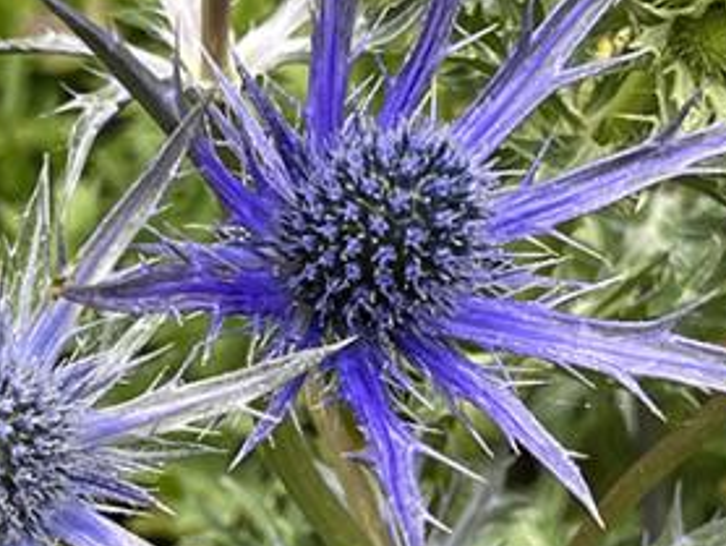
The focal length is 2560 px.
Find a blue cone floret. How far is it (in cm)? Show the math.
Pixel: (429, 207)
Endpoints: (61, 3), (586, 497)
Apparent span = sqrt((586 - 61)**2 + (497 - 3)**2) = 721 px
Actual span ~ 8.0 cm
Depth = focal length * actual span / apparent span = 2560 * 8.0 / 721 = 28.4 cm
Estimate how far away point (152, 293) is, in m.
0.264
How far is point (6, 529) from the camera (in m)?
0.282
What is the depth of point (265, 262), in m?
0.283
